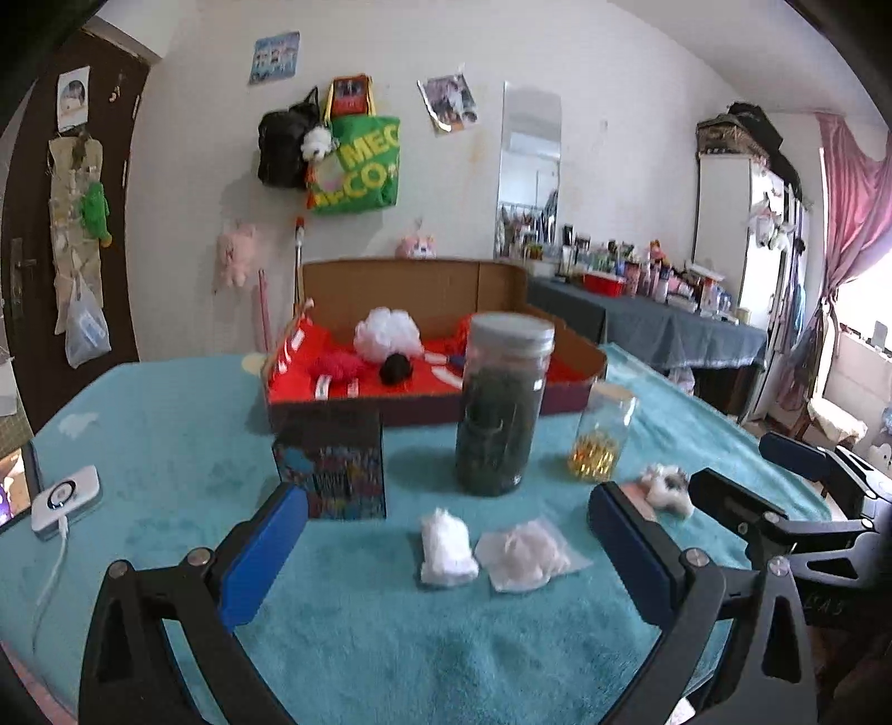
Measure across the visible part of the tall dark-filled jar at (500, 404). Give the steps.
Real size ≈ 5.5 cm
Endpoints: (461, 396), (539, 413)
Size in the image = √((539 - 461)² + (413 - 396)²) = 80 px
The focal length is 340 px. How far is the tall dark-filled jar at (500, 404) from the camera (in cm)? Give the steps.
Depth = focal length · real size / size in the image = 340 · 5.5 / 80 = 23.4 cm
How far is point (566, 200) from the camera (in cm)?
136.3
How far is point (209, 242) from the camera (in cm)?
110.7
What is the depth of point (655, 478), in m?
0.246
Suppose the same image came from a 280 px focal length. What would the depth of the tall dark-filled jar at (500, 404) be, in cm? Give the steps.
Depth = focal length · real size / size in the image = 280 · 5.5 / 80 = 19.2 cm
